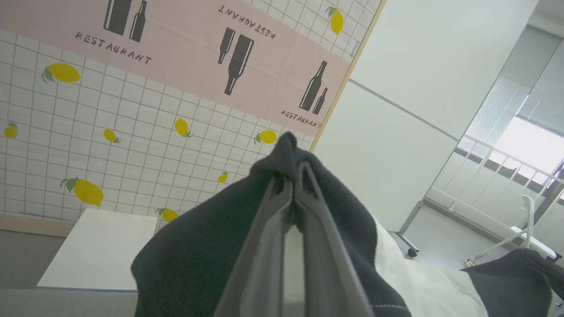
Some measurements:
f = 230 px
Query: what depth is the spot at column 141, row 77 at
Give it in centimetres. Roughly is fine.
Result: Roughly 61 cm from the viewpoint.
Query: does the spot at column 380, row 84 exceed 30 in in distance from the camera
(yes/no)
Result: yes
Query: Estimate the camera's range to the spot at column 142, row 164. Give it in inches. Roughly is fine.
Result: I'd say 28 in.
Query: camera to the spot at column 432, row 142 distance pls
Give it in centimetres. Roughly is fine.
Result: 144 cm from the camera.
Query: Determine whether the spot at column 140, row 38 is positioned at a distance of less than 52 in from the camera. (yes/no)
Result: yes
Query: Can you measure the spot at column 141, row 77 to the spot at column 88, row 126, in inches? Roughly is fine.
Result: Roughly 8 in in a straight line.
